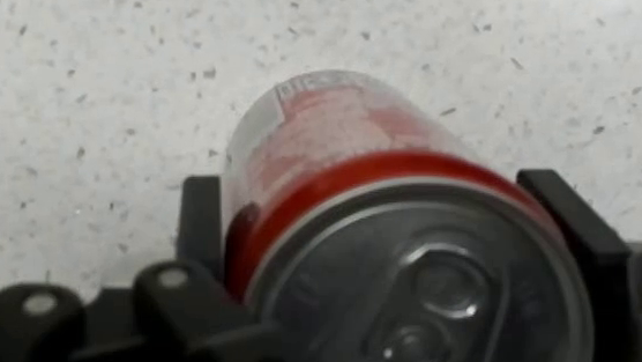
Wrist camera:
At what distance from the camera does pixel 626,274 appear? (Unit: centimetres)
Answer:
13.6 centimetres
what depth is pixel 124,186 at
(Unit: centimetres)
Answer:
23.5 centimetres
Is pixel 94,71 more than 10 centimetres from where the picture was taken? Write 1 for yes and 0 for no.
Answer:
1
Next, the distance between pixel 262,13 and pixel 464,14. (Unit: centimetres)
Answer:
5.6 centimetres
